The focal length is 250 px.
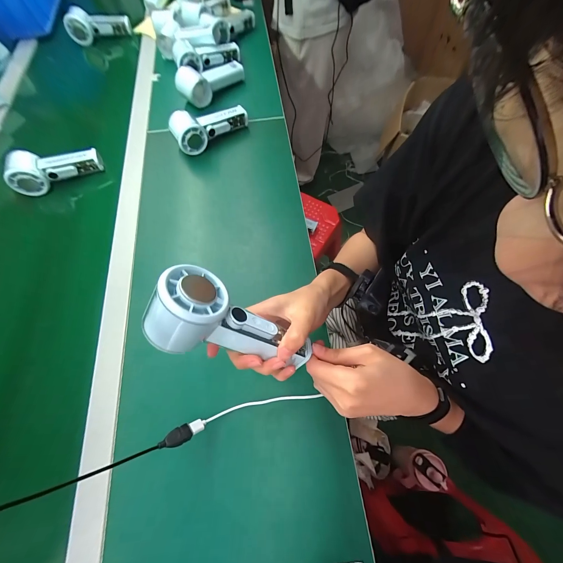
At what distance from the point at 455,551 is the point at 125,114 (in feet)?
5.221

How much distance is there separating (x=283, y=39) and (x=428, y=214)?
75.7cm

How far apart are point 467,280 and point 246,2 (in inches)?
43.00

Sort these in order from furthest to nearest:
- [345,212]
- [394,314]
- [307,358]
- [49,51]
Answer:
[345,212] > [49,51] > [394,314] > [307,358]

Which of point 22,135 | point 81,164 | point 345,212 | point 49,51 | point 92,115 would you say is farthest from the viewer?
point 345,212

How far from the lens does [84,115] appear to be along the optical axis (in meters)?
0.937

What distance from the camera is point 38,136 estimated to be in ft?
2.910

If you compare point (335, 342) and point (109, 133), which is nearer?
point (335, 342)

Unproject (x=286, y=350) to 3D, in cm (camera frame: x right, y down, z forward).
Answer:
(0.5, 6.2, 22.4)

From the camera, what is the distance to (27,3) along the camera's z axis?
71.3 cm

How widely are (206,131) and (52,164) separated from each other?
300mm

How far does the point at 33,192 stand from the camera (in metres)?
0.490

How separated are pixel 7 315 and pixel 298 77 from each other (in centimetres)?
99.7

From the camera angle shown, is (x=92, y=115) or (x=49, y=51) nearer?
(x=49, y=51)

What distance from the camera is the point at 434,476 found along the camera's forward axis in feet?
2.280

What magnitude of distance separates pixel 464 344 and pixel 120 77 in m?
1.183

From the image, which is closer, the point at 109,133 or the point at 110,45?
the point at 110,45

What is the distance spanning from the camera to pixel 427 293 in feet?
0.994

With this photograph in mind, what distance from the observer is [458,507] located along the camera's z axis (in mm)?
705

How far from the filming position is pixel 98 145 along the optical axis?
1.028 meters

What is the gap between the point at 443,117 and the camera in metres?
0.222

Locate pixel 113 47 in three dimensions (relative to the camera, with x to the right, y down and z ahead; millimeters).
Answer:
(-509, -708, 776)

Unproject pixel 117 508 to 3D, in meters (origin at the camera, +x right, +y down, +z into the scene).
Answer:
(-0.192, 0.267, 0.288)
